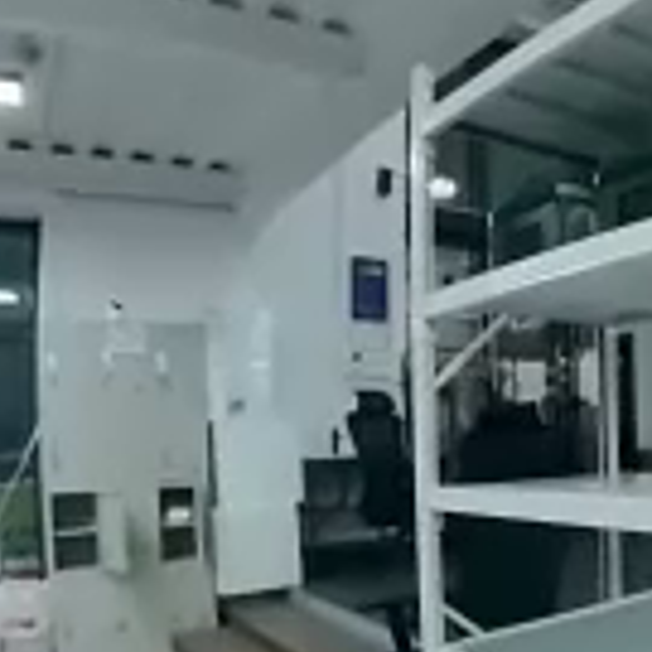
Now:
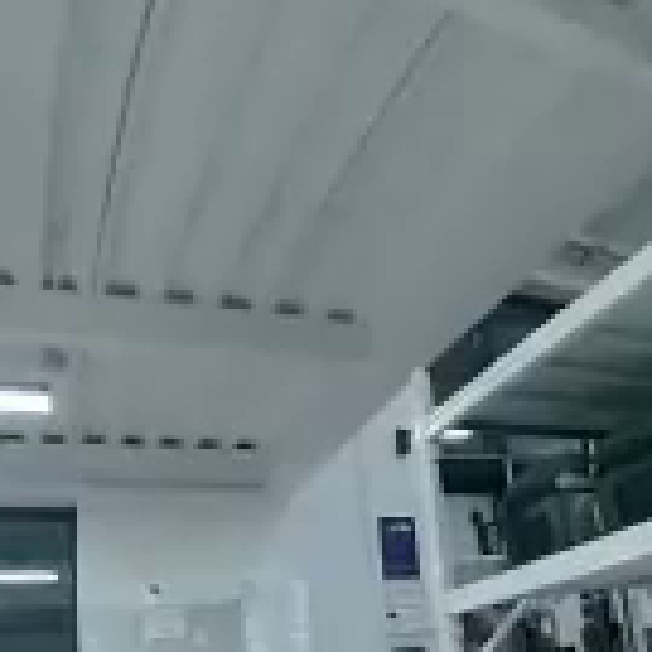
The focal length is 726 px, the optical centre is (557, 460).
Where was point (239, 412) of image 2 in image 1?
[217, 125]
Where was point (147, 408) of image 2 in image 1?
[121, 113]
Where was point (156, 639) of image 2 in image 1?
[116, 358]
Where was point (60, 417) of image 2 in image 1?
[30, 116]
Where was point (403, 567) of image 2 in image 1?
[372, 309]
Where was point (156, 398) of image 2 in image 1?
[132, 101]
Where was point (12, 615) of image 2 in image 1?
out of view
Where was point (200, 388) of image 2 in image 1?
[180, 98]
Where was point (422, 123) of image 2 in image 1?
out of view
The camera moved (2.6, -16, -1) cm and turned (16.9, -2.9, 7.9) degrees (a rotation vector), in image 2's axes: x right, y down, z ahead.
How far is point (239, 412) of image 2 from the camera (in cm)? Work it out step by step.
Match in image 1: (217, 125)
Lens distortion: too large to triangulate
Estimated depth ≈ 411.2 cm
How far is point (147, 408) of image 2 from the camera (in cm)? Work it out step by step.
Match in image 1: (121, 113)
Lens distortion: too large to triangulate
Estimated depth ≈ 379.7 cm
